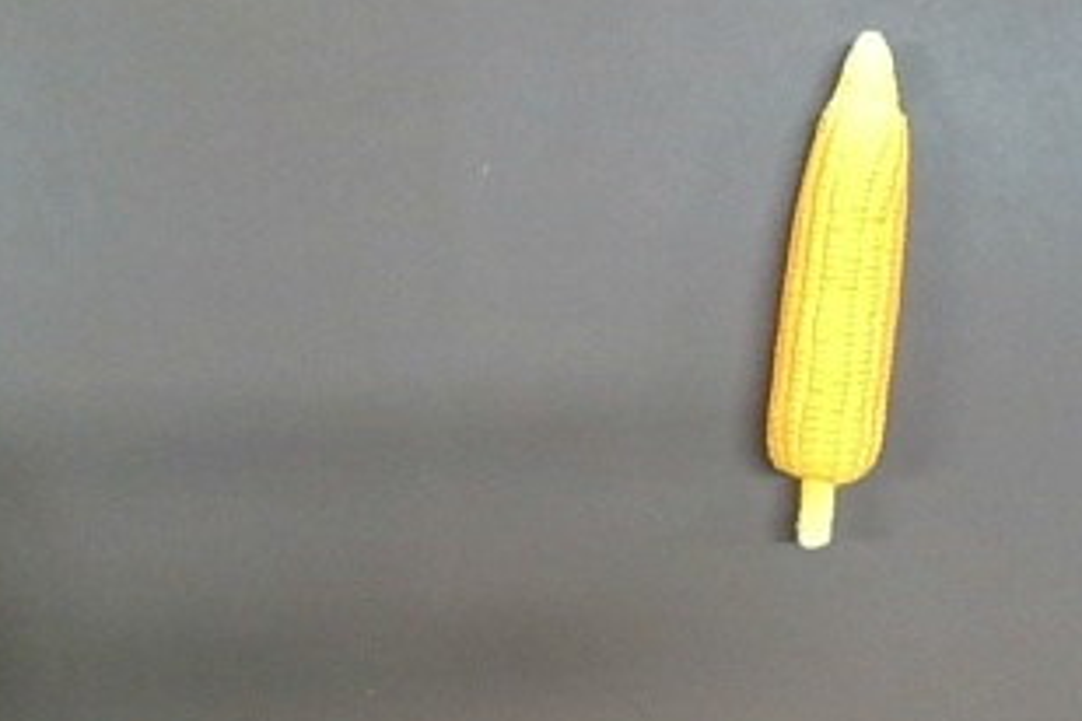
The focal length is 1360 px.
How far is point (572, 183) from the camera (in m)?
0.580
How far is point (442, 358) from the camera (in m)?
0.595
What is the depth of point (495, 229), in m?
0.584
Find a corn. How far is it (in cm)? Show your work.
Location: (849, 222)
Edges: (811, 548), (872, 33)
Apparent size = sqrt((872 - 811)^2 + (548 - 33)^2) = 519 px
Physical size: about 21.6 cm
Depth = focal length * physical size / apparent size = 1360 * 21.6 / 519 = 56.6 cm
